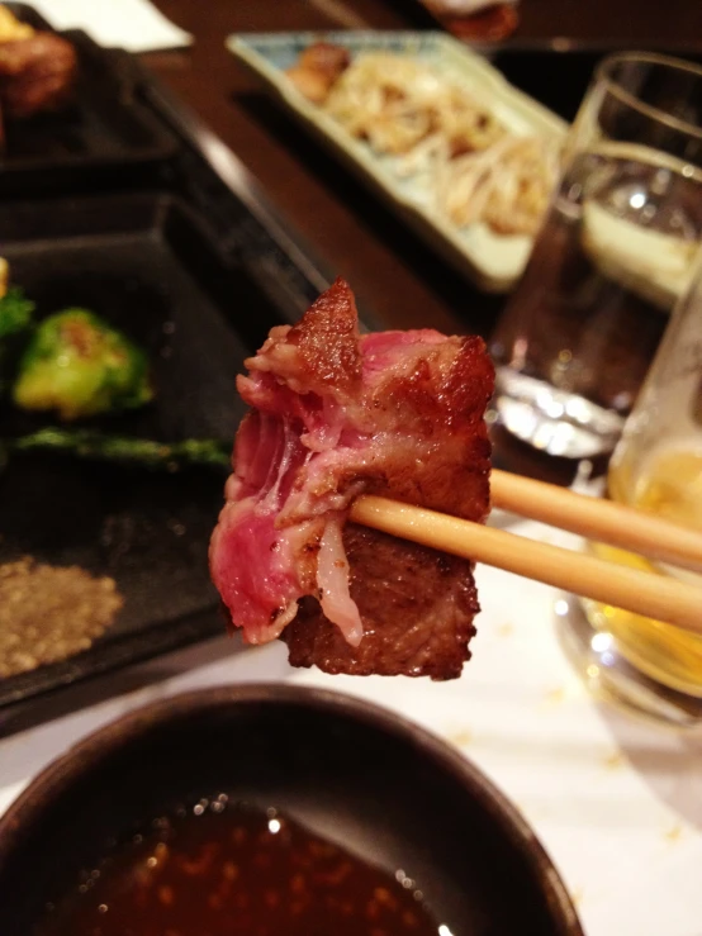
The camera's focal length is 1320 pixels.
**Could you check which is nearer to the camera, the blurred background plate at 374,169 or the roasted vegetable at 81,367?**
the roasted vegetable

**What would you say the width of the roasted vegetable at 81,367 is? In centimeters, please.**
3.1 cm

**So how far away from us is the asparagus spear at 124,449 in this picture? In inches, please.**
11.9 in

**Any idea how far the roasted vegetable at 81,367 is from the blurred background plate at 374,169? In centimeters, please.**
11.6 cm

